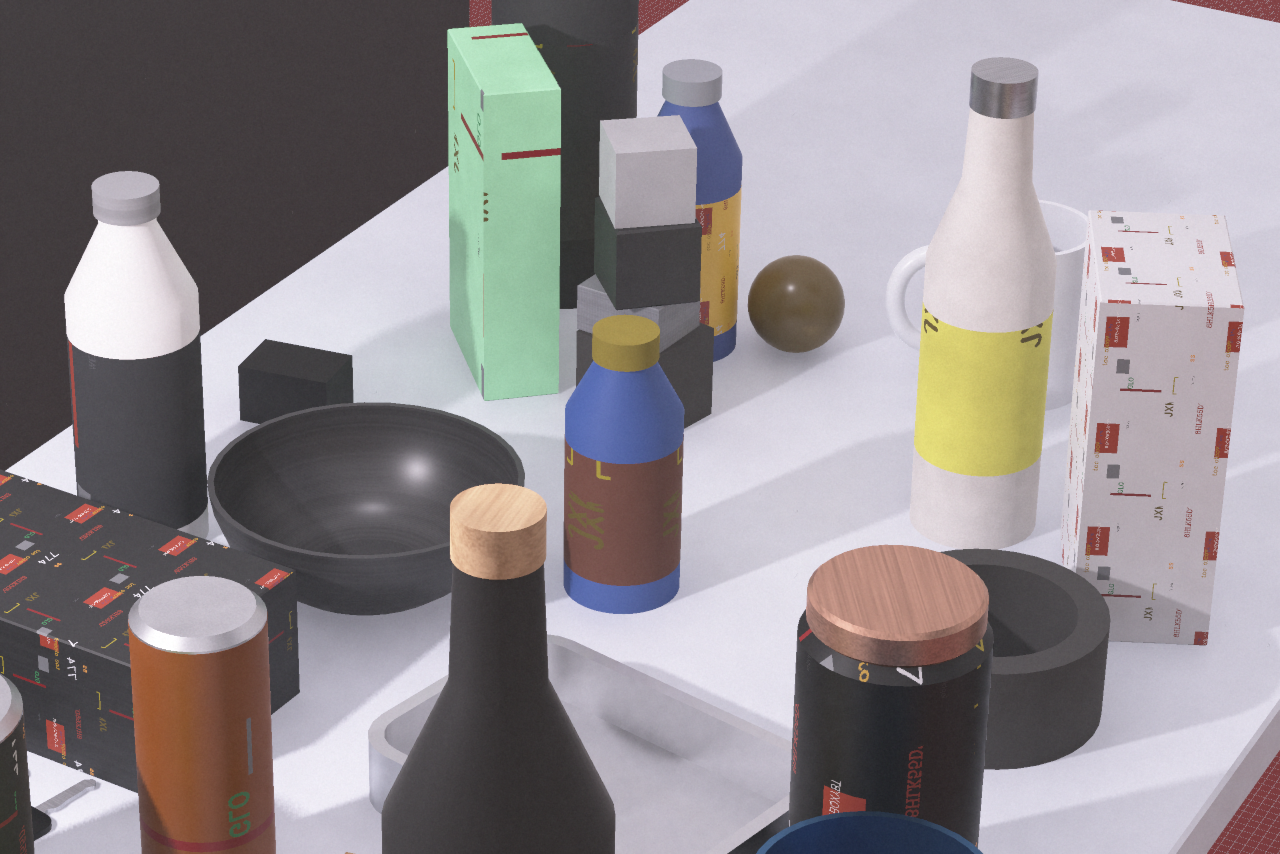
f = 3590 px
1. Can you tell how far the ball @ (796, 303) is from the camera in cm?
183 cm
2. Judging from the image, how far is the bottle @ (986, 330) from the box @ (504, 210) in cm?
26 cm
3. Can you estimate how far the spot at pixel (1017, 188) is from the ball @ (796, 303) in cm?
24 cm
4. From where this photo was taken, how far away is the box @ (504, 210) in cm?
176 cm
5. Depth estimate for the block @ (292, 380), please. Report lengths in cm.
176 cm
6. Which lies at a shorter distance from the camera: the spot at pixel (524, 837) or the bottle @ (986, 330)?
the spot at pixel (524, 837)
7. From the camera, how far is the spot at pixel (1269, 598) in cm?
165 cm
